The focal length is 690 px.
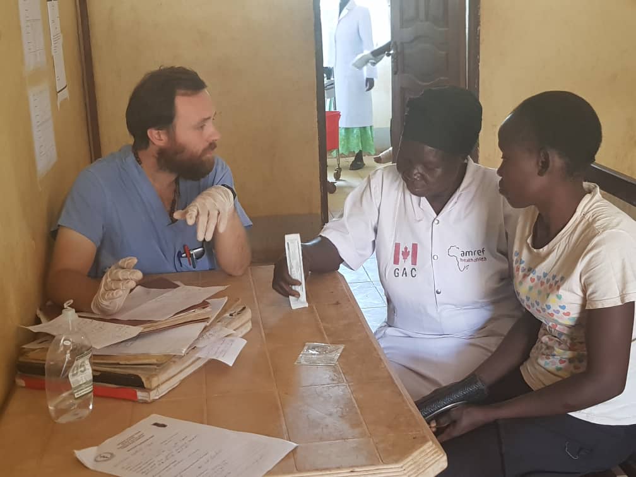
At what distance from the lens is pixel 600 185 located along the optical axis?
1966mm

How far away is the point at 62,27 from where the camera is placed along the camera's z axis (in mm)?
2592

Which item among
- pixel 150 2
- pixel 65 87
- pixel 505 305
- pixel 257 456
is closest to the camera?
pixel 257 456

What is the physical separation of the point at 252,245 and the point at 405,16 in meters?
1.91

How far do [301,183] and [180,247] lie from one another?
6.11ft

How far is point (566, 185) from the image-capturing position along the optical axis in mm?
1459

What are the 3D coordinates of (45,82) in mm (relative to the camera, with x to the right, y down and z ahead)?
(-804, -459, 2033)

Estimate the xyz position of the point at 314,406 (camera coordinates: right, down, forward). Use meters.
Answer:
(-0.01, 0.29, 1.19)

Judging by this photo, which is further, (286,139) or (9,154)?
(286,139)

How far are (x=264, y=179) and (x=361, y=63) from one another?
2738 mm

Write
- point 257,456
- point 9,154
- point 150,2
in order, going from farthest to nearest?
point 150,2 > point 9,154 > point 257,456

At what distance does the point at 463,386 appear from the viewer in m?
1.61

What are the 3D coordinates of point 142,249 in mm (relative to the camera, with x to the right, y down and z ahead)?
(-498, 31, 1949)

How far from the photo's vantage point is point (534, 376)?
61.7 inches

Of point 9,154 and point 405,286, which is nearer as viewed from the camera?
point 9,154

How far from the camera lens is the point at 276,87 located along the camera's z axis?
366cm

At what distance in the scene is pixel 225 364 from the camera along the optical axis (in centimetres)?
135

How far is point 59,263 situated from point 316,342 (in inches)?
28.0

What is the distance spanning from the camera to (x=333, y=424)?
3.72 feet

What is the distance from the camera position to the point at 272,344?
4.75 feet

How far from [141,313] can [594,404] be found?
96 cm

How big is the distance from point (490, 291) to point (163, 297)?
33.2 inches
